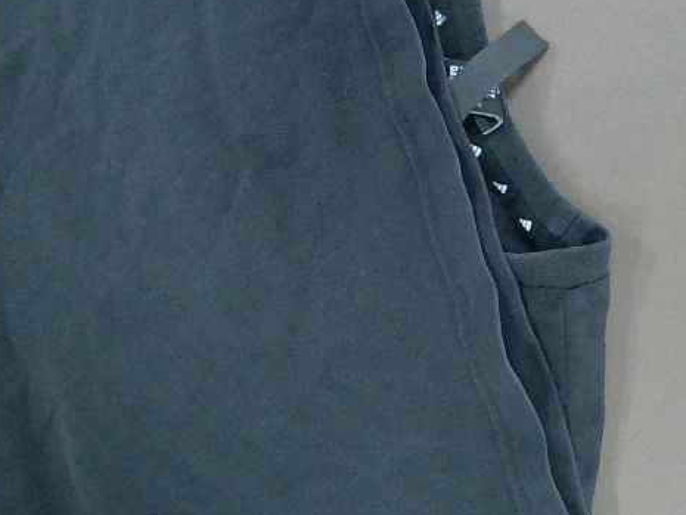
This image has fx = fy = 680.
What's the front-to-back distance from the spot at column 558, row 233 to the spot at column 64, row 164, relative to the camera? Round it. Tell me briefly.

Something like 9 cm.

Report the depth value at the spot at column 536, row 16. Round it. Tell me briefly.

27 cm from the camera.

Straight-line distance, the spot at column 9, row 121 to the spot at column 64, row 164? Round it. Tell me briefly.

Approximately 4 cm.

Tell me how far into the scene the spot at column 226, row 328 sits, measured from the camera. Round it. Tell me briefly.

Close to 34 cm.

